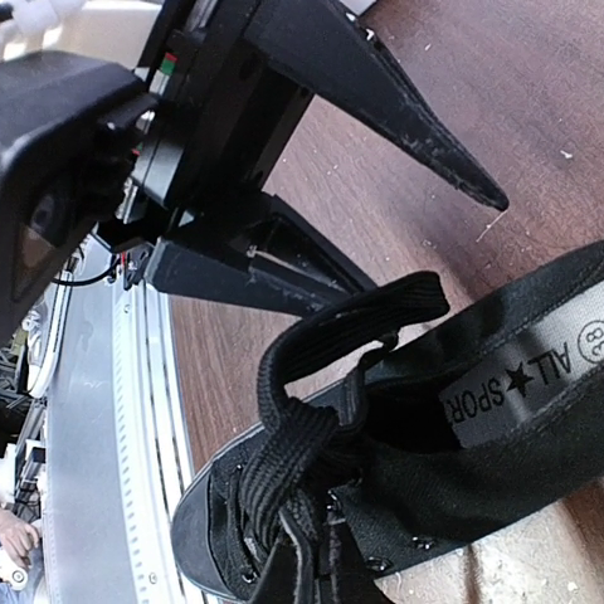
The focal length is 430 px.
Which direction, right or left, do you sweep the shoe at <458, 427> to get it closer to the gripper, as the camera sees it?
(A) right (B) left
(B) left
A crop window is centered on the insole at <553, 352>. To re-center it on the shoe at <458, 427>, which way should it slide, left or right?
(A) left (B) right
(A) left
